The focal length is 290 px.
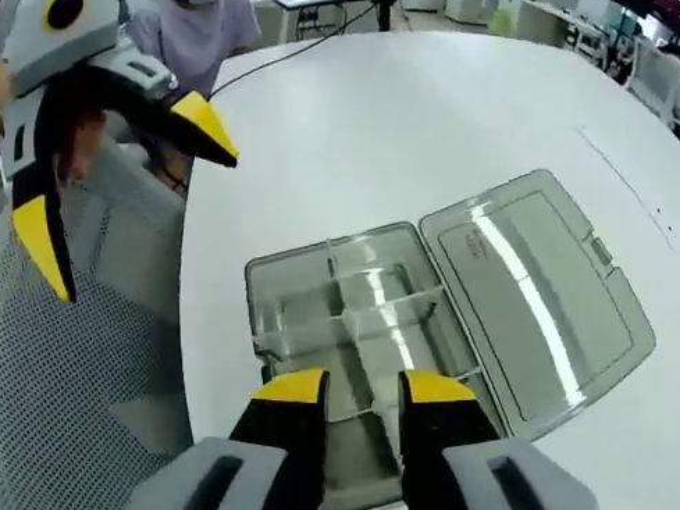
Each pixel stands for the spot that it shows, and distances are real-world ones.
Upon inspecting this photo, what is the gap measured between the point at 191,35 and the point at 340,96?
23.99 inches

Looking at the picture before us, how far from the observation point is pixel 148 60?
0.400 ft

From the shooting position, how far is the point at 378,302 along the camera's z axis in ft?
0.708

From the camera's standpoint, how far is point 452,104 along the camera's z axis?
36.5 cm

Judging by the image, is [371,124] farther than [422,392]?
Yes

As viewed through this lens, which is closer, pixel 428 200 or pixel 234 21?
pixel 428 200

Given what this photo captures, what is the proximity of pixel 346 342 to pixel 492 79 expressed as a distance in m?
0.527

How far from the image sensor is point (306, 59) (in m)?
0.493

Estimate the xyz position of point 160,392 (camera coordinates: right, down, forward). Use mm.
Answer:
(-152, 117, 194)

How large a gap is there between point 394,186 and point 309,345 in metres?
0.173

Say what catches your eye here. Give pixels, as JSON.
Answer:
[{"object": "clear plastic compartment box", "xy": [367, 320]}]

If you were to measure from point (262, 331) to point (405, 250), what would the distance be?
0.373 feet

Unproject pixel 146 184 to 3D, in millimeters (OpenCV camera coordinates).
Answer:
(-202, -71, 250)

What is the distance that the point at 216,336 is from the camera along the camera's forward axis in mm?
211

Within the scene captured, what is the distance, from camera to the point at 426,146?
313mm

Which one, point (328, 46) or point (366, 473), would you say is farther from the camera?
point (328, 46)

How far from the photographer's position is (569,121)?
35.0 cm

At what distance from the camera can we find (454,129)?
32.9cm
